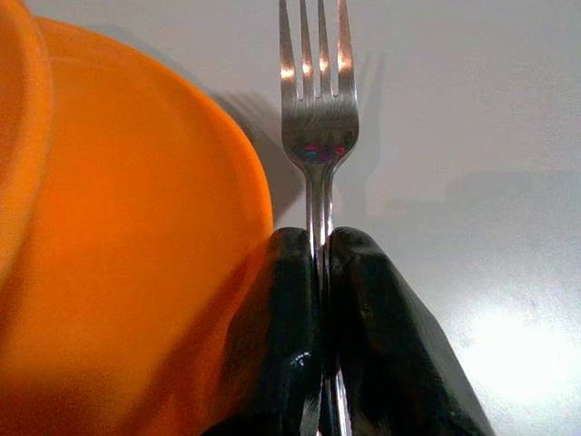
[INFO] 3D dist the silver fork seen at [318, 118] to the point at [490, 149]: 0.065 m.
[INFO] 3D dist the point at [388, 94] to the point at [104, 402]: 0.135 m.
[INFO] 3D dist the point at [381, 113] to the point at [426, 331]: 0.095 m.
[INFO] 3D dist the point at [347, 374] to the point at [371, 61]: 0.117 m.
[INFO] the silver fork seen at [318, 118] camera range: 0.118 m.
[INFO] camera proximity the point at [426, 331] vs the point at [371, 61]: The point at [426, 331].
